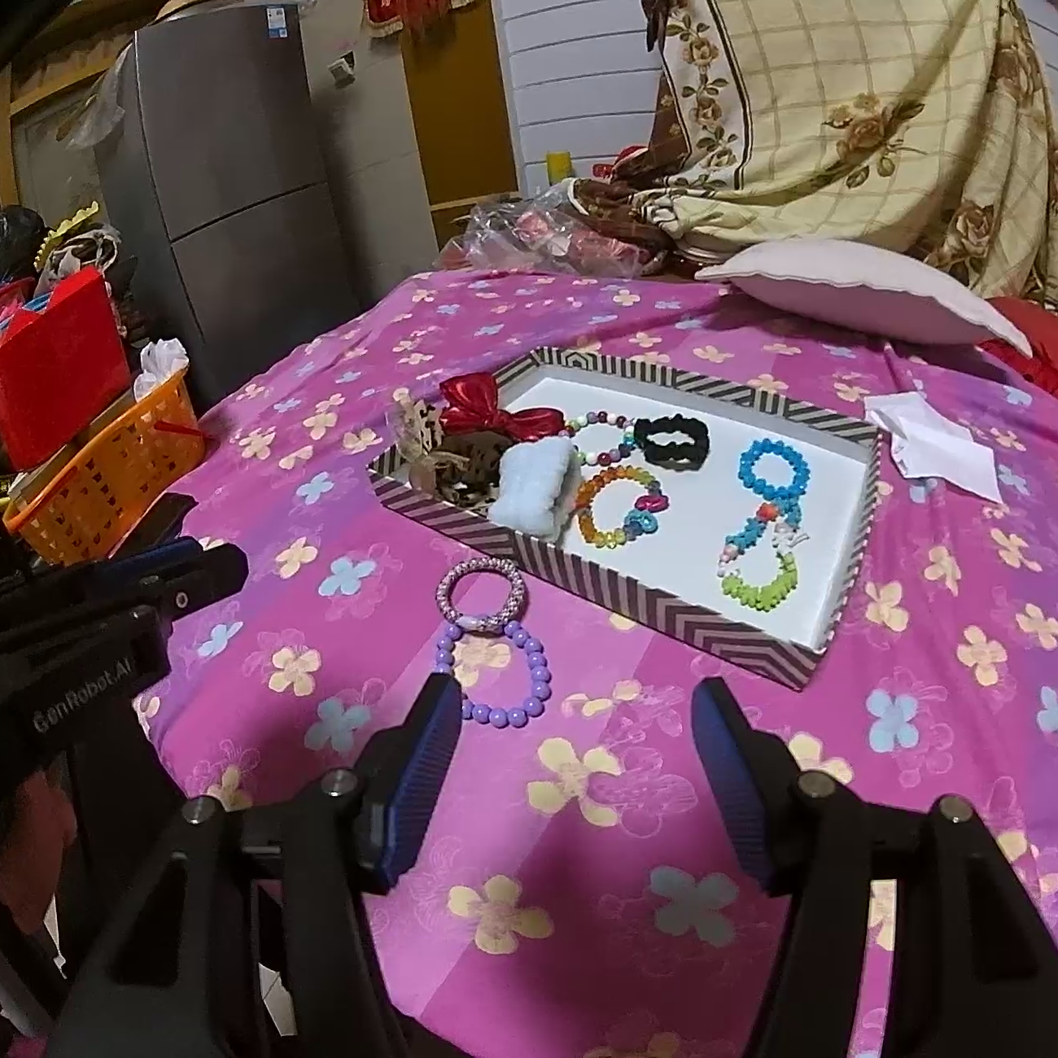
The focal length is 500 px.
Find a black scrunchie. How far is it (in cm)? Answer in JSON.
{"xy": [677, 453], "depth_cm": 35.2}
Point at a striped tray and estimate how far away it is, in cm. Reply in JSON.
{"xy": [741, 644], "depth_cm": 22.9}
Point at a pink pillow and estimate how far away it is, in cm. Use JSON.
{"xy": [836, 281], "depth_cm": 44.0}
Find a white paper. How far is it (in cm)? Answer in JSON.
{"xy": [930, 446], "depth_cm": 33.0}
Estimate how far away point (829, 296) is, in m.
0.467
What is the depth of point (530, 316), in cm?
64.8
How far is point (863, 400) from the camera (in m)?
0.415
